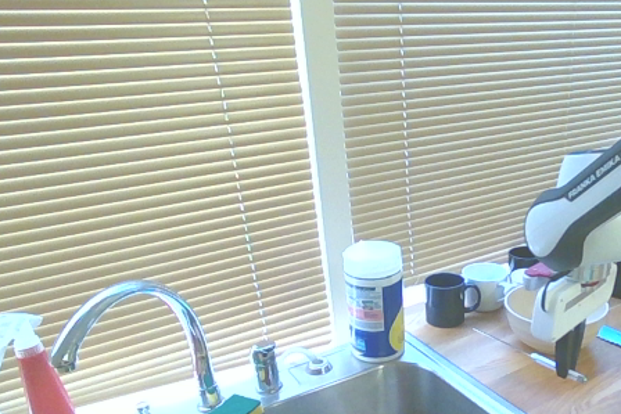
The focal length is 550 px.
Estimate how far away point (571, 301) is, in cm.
78.4
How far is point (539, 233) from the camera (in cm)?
64.4
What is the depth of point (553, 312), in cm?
74.5
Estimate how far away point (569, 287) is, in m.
0.764
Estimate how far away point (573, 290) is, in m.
0.771
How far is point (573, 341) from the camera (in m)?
0.834
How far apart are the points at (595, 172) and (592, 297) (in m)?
0.309
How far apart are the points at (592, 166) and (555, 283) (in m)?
0.223
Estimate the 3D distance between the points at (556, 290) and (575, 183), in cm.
19.9
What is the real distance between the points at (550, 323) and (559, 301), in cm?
3.2
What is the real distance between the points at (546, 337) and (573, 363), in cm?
13.8
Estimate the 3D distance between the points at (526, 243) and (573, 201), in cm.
9.3
